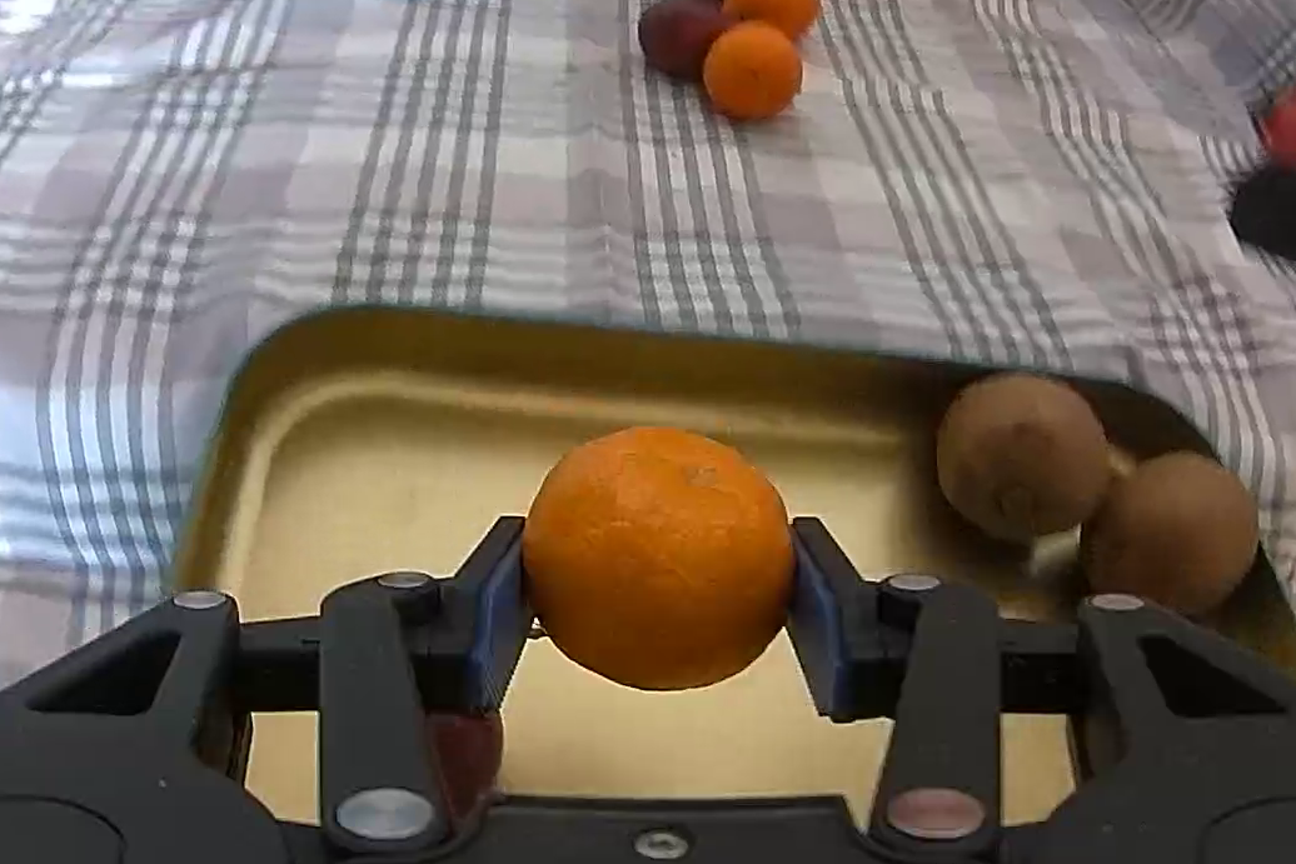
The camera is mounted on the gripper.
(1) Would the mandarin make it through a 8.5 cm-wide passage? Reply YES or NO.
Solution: YES
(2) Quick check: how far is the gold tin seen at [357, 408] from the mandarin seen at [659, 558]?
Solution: 16.3 cm
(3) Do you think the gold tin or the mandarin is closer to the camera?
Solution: The mandarin
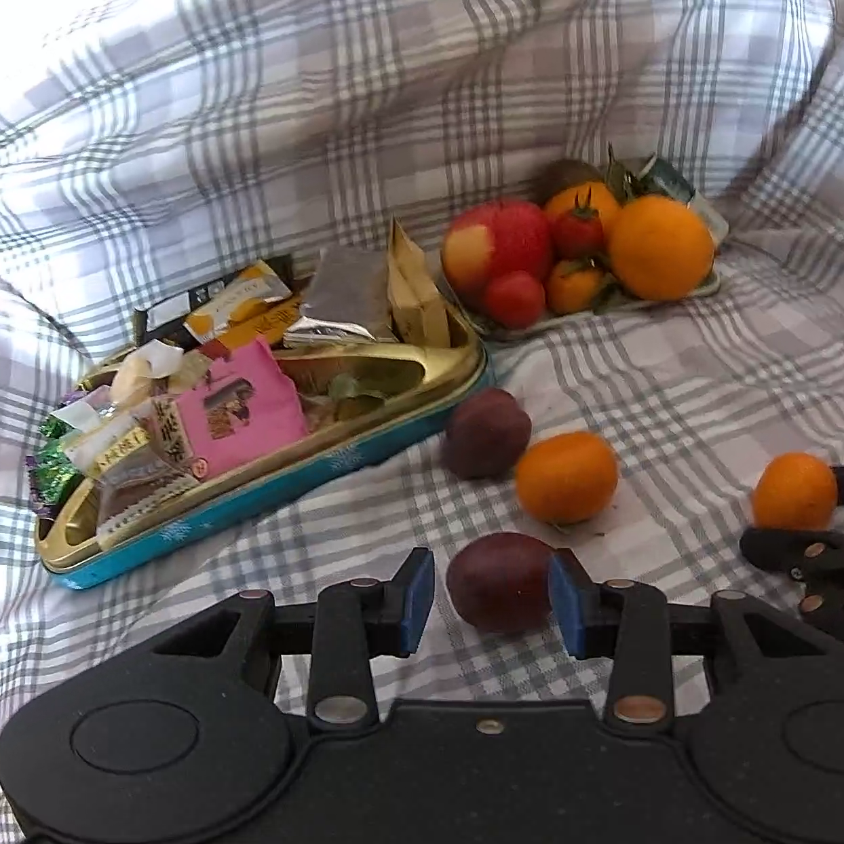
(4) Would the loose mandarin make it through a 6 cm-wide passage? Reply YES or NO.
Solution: YES
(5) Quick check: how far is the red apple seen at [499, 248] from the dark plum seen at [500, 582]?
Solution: 19.9 cm
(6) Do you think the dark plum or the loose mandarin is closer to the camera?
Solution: The dark plum
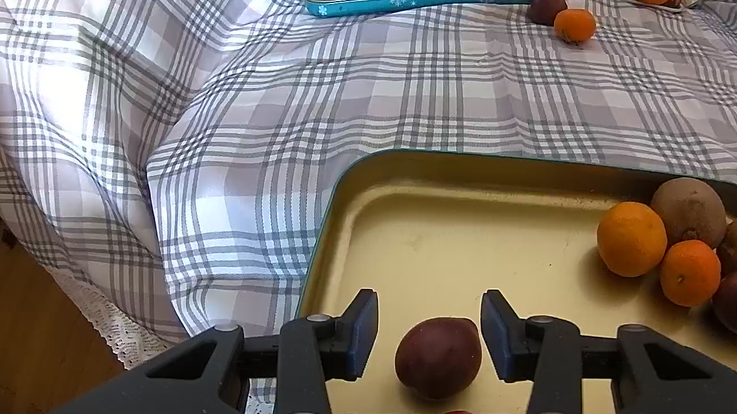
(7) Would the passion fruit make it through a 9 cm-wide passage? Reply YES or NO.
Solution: YES
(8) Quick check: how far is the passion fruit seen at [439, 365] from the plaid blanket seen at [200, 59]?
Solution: 40.6 cm
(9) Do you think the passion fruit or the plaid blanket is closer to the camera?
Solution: The passion fruit
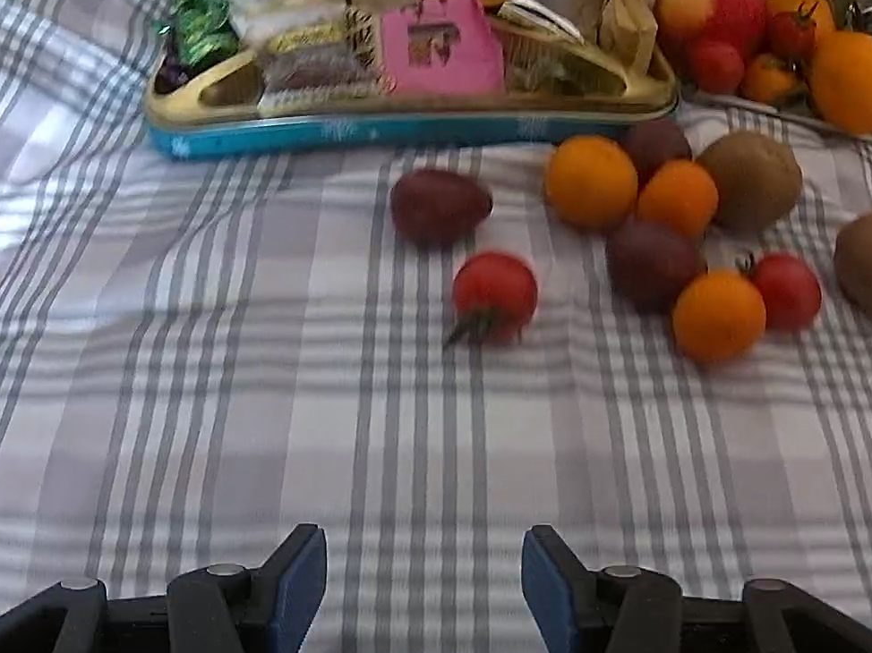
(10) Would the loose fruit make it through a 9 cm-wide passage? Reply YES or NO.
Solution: YES
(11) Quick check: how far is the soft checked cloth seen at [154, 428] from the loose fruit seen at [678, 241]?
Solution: 22.6 cm
